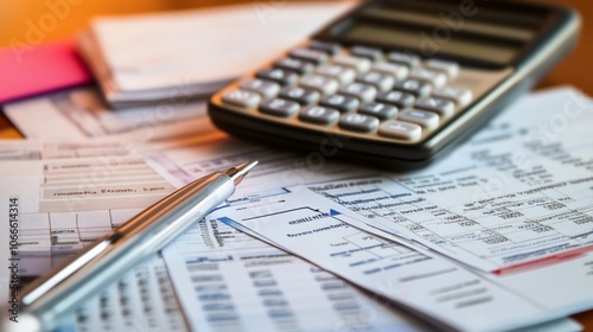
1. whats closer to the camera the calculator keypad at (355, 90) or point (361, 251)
point (361, 251)
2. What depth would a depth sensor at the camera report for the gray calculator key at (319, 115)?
14 inches
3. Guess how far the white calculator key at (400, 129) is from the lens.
14 inches
